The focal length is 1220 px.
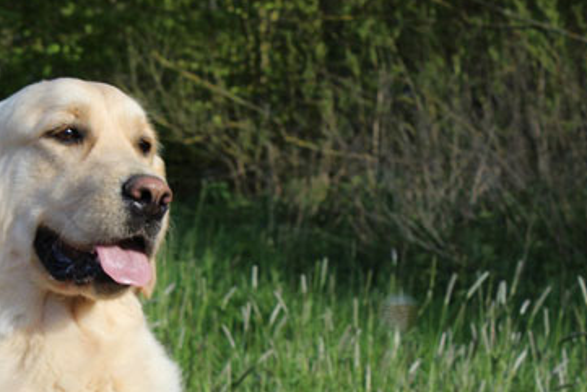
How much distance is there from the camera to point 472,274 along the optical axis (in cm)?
940

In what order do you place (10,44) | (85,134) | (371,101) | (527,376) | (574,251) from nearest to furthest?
(85,134) → (527,376) → (574,251) → (371,101) → (10,44)

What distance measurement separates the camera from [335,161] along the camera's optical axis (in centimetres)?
1314

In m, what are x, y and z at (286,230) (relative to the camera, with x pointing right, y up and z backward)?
(-0.06, -0.32, -11.51)

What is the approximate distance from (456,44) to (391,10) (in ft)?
4.97

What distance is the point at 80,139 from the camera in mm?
3530

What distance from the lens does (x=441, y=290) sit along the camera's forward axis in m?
9.46

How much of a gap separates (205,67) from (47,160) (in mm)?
11525

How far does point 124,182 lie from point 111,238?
0.52 feet

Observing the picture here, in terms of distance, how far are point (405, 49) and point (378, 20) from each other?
24.8 inches

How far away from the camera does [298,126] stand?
14511 mm

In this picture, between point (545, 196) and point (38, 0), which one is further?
point (38, 0)

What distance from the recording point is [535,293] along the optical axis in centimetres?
864

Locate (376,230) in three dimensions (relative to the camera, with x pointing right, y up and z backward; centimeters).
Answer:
(75, -31, -1109)

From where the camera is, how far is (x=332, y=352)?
5.21 meters

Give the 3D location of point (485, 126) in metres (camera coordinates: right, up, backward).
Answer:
(1.63, 0.59, -10.57)

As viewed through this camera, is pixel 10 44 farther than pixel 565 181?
Yes

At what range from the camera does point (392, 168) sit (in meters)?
11.5

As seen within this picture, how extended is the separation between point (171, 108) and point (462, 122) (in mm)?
4613

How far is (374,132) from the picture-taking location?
1119 cm

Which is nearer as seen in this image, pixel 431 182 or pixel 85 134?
pixel 85 134

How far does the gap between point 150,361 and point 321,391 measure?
1.64 m

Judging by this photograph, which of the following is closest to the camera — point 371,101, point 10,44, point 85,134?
point 85,134
